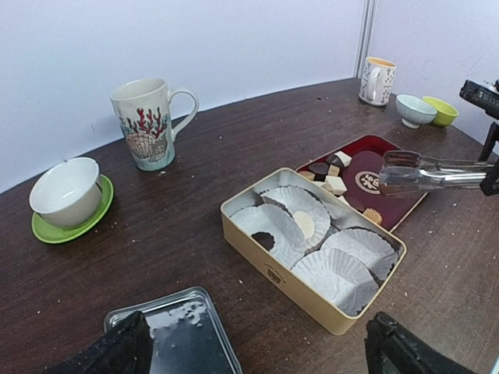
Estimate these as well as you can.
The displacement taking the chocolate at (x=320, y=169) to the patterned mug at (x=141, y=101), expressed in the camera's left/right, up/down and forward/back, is 26.0 cm left, 9.2 cm up and 6.4 cm back.
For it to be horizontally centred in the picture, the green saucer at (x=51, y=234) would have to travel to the right.
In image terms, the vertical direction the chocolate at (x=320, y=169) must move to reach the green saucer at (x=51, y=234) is down.
